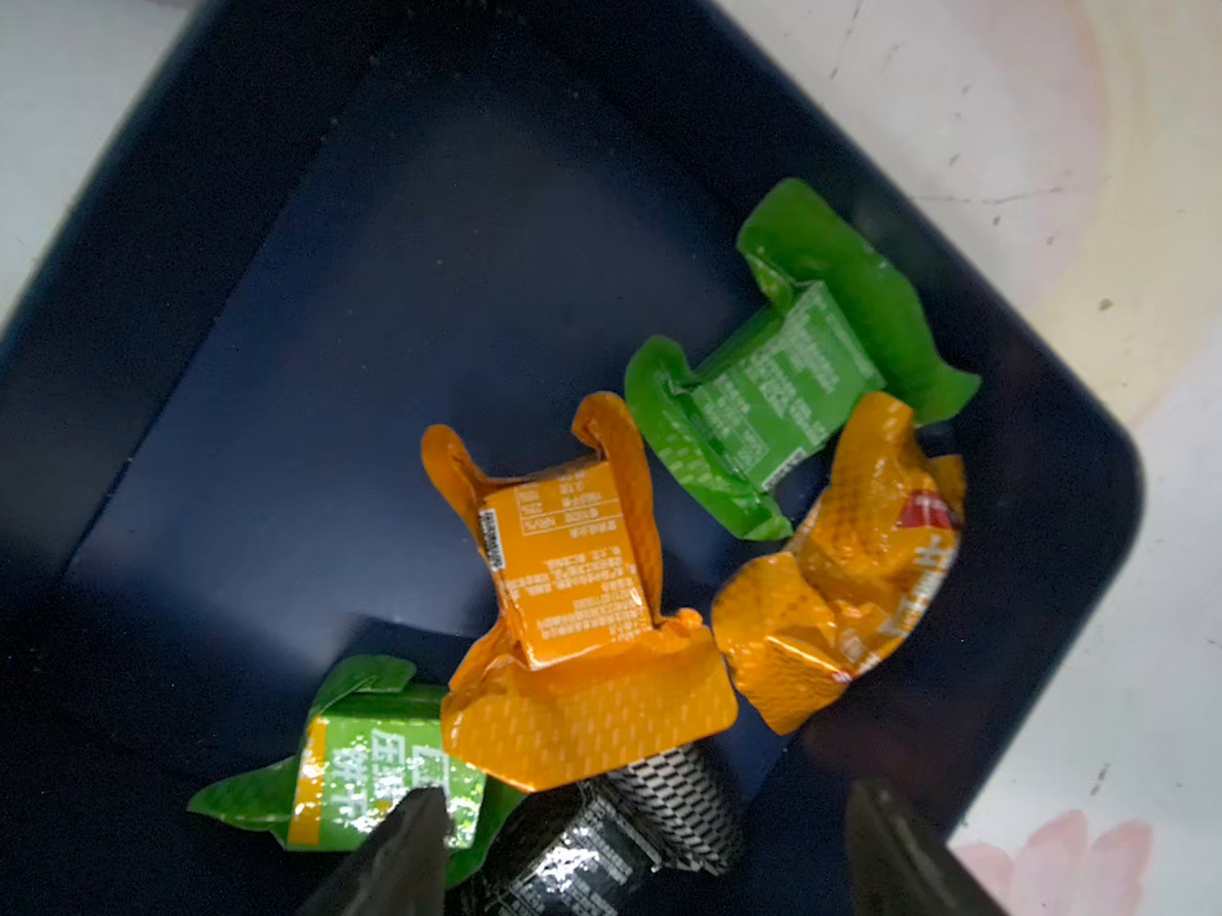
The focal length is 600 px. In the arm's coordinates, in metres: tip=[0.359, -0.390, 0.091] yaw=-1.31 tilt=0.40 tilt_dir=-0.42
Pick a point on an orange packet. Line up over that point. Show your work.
Orange packet: pixel (824, 603)
Spot straight below the gripper: (591, 657)
Error right in the image ≈ 0.060 m
Error up in the image ≈ 0.011 m
Image right, in the arm's axes = (cos(yaw), sin(yaw)) = (cos(-1.31), sin(-1.31)) = (0.258, -0.966)
Image up, in the arm's axes = (-sin(yaw), cos(yaw)) = (0.966, 0.258)
Move = error right × image right + error up × image up = 0.060 × (0.258, -0.966) + 0.011 × (0.966, 0.258) = (0.026, -0.055) m
Target = tip + move = (0.359, -0.390) + (0.026, -0.055) = (0.385, -0.445) m
Distance to move = √(0.026² + (-0.055)²) = 0.061 m
Lined up before moving (within 0.02 m)? 0.061 ≥ 0.02, so no
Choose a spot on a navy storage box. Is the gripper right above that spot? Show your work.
Navy storage box: pixel (432, 176)
Spot straight below the gripper: (591, 657)
Error right in the image ≈ -0.033 m
Error up in the image ≈ 0.107 m
Image right, in the arm's axes = (cos(yaw), sin(yaw)) = (cos(-1.31), sin(-1.31)) = (0.258, -0.966)
Image up, in the arm's axes = (-sin(yaw), cos(yaw)) = (0.966, 0.258)
Move = error right × image right + error up × image up = -0.033 × (0.258, -0.966) + 0.107 × (0.966, 0.258) = (0.095, 0.059) m
Target = tip + move = (0.359, -0.390) + (0.095, 0.059) = (0.454, -0.331) m
Distance to move = √(0.095² + 0.059²) = 0.112 m
Lined up (within 0.02 m)? 0.112 ≥ 0.02, so no
